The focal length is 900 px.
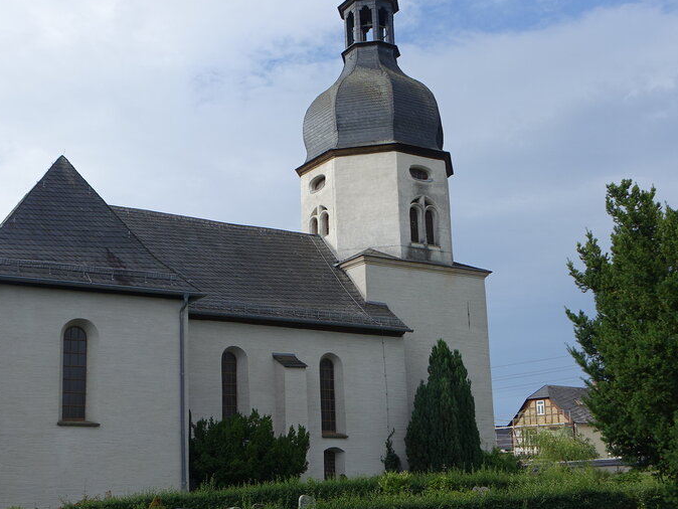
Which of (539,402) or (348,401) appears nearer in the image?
(348,401)

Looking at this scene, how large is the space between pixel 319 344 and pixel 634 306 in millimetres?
16316

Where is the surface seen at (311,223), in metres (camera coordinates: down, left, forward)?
(-1.13, 1.06, 33.55)

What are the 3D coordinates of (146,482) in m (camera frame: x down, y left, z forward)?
(5.71, 4.81, 21.87)

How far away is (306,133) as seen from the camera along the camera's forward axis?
33527 millimetres

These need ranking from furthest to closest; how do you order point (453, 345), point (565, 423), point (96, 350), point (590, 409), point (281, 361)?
point (565, 423), point (453, 345), point (281, 361), point (96, 350), point (590, 409)

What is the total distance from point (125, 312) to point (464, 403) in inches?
449

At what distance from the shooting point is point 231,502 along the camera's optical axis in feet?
59.2

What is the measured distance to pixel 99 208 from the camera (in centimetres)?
2473

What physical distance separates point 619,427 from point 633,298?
1.71 meters

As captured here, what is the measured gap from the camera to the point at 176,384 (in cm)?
2301

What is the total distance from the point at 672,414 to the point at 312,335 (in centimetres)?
1684

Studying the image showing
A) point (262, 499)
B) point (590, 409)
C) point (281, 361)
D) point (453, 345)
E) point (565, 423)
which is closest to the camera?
point (590, 409)

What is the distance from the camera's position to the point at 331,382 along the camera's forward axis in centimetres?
2817

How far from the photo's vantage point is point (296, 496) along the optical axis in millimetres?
17940

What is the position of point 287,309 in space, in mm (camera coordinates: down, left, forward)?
(1699, 1616, 27584)

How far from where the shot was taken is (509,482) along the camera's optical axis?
20.8 meters

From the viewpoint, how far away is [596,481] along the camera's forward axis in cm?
1820

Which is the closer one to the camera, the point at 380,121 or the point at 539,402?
the point at 380,121

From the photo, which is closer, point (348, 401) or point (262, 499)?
point (262, 499)

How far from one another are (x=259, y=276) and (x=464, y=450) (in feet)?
27.3

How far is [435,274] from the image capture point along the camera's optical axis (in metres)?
31.6

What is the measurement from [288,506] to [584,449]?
108 feet
